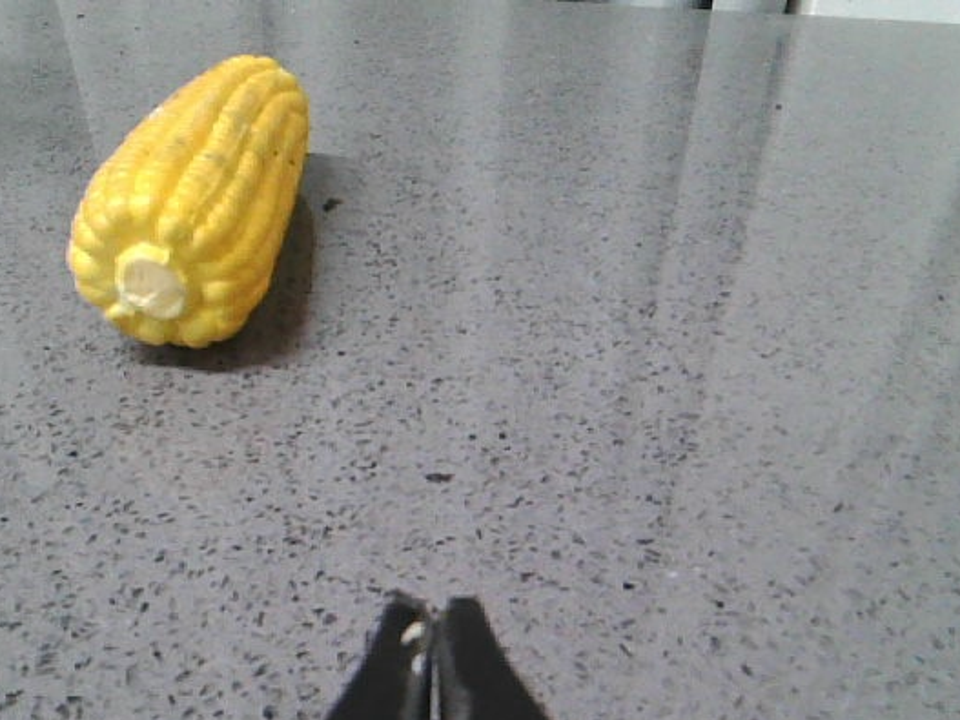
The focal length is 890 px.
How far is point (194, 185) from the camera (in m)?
0.223
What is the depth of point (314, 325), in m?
0.261
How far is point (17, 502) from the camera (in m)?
0.198
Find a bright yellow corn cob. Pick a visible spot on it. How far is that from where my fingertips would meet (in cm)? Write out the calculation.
Where the fingertips would meet: at (438, 660), depth ≈ 11.7 cm
Bright yellow corn cob: at (194, 199), depth ≈ 21.9 cm
Ahead = object depth - fingertip depth = 21.9 - 11.7 = 10.2 cm
Right of the fingertips ≈ -5.9 cm
Down from the fingertips ≈ -8.5 cm
Total distance = sqrt(ahead^2 + right^2 + down^2) = sqrt(10.2^2 + (-5.9)^2 + (-8.5)^2) = 14.5 cm
